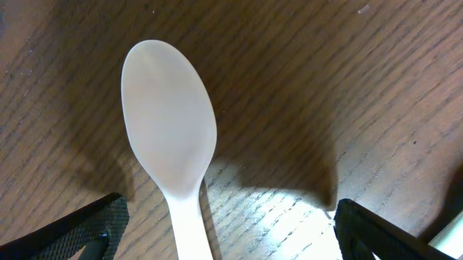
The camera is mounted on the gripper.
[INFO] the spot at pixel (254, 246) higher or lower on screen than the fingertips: lower
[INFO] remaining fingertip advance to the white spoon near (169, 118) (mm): 12
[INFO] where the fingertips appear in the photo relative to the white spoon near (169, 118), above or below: below
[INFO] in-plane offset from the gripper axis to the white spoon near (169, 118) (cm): left by 2.3; up by 3.7
